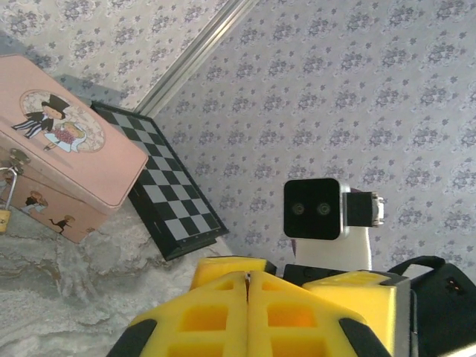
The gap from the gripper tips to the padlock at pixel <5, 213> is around 0.358 meters.
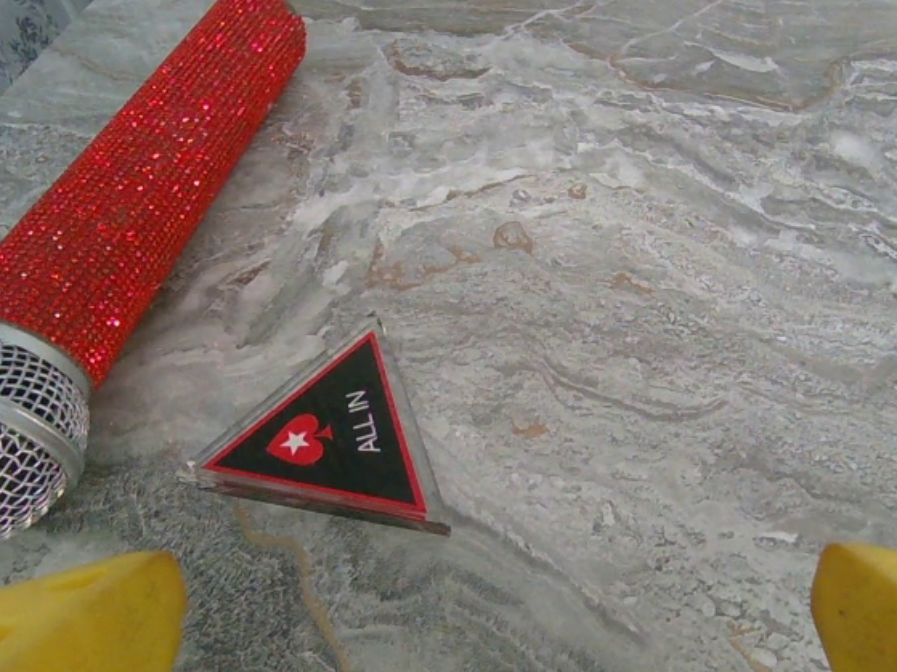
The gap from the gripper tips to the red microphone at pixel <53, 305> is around 0.133 meters.
